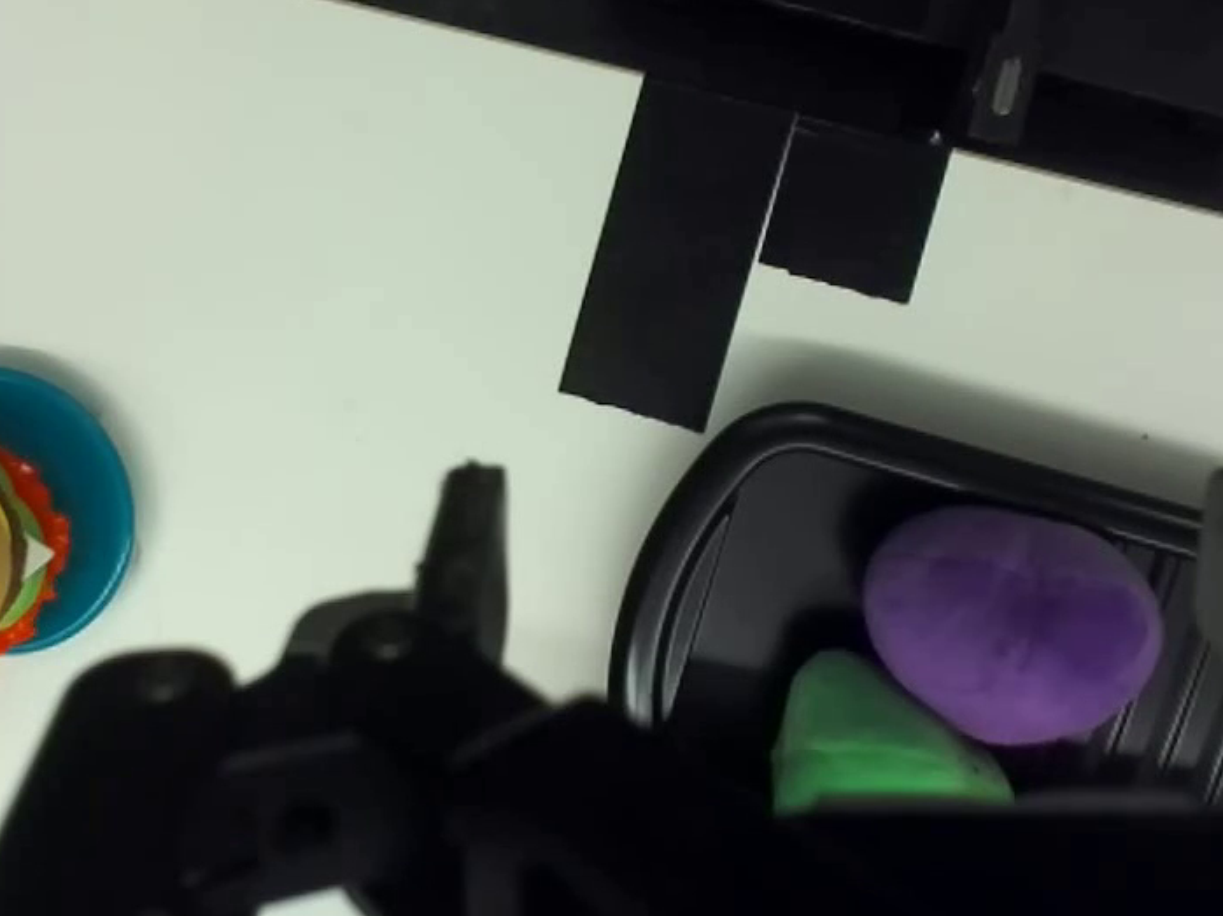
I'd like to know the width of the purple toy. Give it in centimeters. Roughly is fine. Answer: 8
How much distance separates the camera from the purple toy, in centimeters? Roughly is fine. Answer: 36
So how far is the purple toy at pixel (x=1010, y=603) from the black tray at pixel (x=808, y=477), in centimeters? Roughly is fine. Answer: 8
